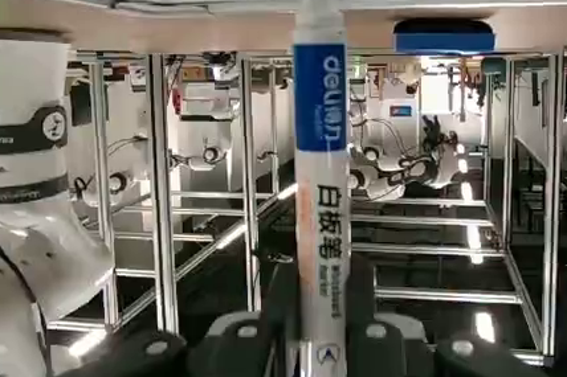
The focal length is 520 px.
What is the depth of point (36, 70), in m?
0.64
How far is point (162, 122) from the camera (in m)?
1.43
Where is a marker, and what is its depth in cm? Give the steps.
Location: (318, 35)
Edge pixels: (295, 172), (347, 171)
Span in the image = √((347 - 295)² + (172 - 171)²) = 52 px
True span ≈ 1.3 cm
Depth = focal length · true span / span in the image = 520 · 1.3 / 52 = 13.0 cm
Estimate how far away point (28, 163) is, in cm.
63.7
